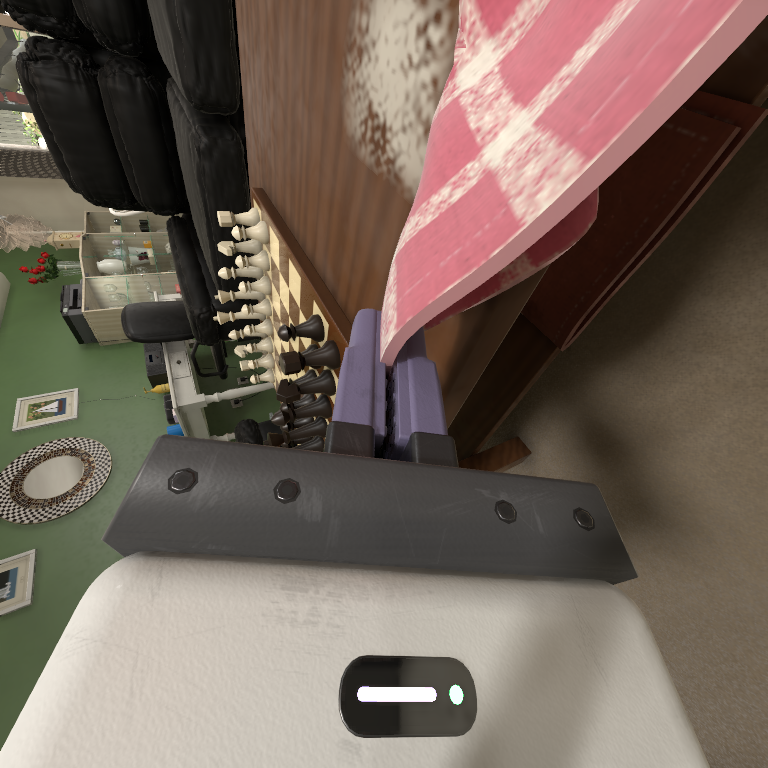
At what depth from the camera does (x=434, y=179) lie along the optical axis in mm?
103

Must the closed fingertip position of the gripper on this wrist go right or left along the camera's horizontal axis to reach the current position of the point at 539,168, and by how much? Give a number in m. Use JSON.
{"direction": "right", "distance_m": 0.032}

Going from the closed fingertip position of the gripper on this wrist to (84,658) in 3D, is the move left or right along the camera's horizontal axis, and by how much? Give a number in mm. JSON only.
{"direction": "left", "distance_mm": 36}

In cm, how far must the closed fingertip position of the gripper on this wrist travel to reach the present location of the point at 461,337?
6.8

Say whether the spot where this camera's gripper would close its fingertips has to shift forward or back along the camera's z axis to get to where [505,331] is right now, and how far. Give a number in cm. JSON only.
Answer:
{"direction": "forward", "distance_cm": 5.3}

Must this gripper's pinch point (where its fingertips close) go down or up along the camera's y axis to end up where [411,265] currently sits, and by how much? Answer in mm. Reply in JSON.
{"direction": "up", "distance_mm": 21}

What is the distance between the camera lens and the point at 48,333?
2.824 meters

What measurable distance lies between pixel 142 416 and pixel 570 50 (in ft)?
10.123

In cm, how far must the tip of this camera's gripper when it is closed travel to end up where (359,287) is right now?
15.9

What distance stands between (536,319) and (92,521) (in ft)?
8.747

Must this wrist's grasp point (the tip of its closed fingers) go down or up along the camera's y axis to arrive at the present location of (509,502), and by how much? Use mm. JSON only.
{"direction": "down", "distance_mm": 38}

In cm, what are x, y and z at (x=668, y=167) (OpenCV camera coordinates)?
(25.1, -19.1, 29.2)

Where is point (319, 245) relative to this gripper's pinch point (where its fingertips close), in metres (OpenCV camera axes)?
(-0.063, -0.125, 0.198)

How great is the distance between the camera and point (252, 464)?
62 mm

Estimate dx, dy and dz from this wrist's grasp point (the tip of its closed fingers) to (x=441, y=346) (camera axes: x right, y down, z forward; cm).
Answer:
(3.6, -0.9, 6.7)

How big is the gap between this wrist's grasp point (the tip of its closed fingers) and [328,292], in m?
0.218

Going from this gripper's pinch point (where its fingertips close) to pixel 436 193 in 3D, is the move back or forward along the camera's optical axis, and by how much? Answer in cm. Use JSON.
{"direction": "back", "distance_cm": 3.0}

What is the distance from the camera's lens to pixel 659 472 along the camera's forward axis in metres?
0.497

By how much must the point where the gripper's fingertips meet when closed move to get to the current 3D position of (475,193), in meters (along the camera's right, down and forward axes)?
(0.025, -0.036, -0.045)

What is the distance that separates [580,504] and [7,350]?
3.988m
